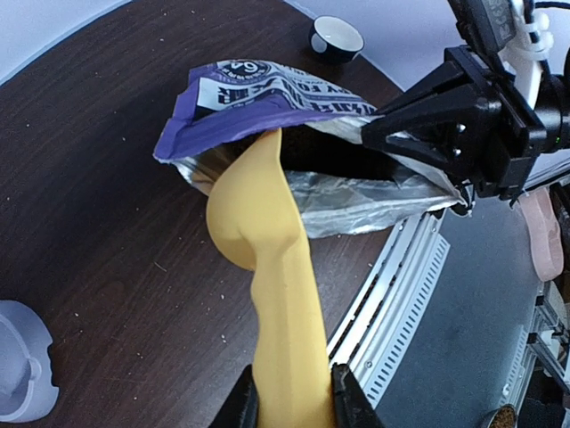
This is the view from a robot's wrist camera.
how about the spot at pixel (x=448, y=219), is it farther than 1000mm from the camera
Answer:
no
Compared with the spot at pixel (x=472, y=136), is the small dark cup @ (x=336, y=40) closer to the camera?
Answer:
no
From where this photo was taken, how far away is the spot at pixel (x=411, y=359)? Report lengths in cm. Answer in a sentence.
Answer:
In this image, the depth of the spot at pixel (x=411, y=359) is roughly 43cm.
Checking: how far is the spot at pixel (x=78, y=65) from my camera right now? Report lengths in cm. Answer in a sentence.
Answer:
The z-distance from the camera to the spot at pixel (x=78, y=65) is 38cm.
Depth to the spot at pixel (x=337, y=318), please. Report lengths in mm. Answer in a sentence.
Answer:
The spot at pixel (x=337, y=318) lies at roughly 412mm from the camera.
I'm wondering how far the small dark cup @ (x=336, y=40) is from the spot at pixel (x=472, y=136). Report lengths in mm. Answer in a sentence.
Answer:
The estimated distance from the small dark cup @ (x=336, y=40) to the spot at pixel (x=472, y=136) is 472mm.
